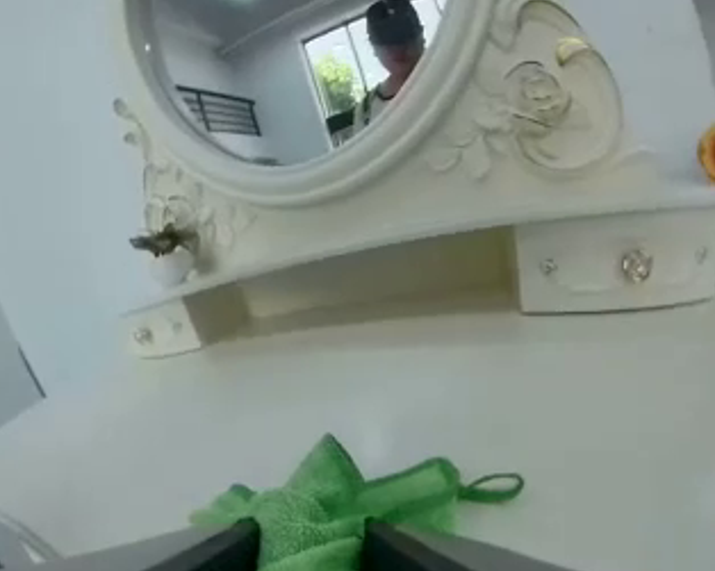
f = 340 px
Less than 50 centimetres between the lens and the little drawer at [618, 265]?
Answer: yes
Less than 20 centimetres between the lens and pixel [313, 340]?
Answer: no
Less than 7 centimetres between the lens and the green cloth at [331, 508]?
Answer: no
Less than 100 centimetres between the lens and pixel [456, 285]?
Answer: yes
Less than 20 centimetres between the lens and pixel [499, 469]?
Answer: yes
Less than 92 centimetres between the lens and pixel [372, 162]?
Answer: yes
